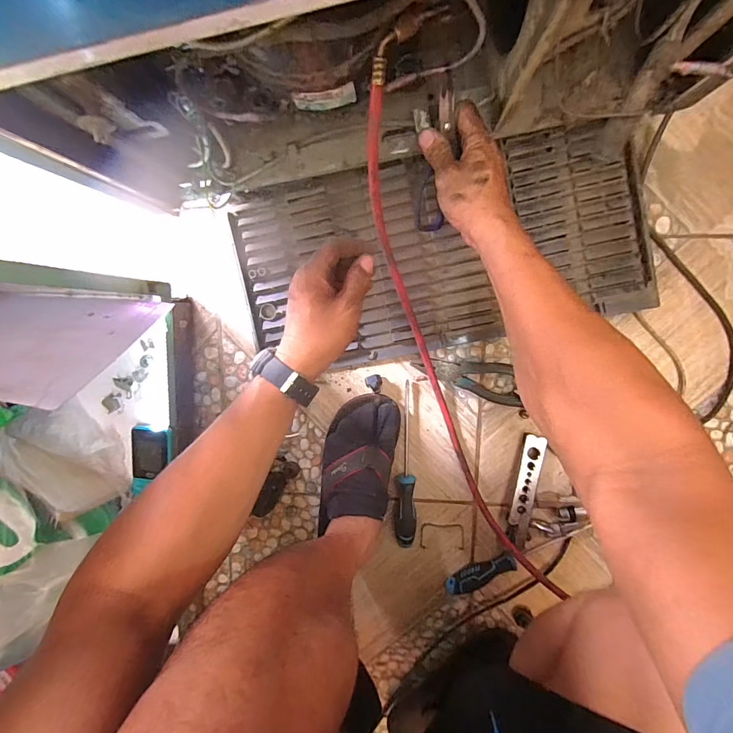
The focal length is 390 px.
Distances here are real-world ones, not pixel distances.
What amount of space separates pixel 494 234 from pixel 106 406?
509mm

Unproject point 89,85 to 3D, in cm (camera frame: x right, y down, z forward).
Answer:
(-21.2, -21.5, 29.7)

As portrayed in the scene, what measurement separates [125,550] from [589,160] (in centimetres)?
65.1

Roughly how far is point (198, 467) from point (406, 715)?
1.996 feet

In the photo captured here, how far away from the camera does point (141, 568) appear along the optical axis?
0.29 meters

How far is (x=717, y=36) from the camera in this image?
338 mm

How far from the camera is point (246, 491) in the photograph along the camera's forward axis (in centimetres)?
34.6

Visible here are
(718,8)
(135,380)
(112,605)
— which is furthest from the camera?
(135,380)

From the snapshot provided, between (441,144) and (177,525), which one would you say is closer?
(177,525)

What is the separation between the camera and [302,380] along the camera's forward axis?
1.171 ft

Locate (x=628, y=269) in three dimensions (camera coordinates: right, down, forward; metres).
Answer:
(0.341, -0.126, 0.505)

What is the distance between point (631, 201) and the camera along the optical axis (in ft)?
1.63

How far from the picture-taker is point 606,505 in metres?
0.27

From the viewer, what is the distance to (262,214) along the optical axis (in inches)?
21.93

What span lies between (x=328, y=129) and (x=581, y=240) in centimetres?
35.0

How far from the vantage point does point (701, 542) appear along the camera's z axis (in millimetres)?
213

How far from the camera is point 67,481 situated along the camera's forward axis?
0.45m

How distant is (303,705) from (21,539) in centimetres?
34.2

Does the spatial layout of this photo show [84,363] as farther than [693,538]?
Yes

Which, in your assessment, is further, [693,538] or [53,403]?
[53,403]

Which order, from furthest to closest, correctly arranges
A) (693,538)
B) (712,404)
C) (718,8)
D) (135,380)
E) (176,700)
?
(712,404), (135,380), (718,8), (693,538), (176,700)

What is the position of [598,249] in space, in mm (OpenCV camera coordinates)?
(304, -153, 506)

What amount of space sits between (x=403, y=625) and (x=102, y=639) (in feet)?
1.71
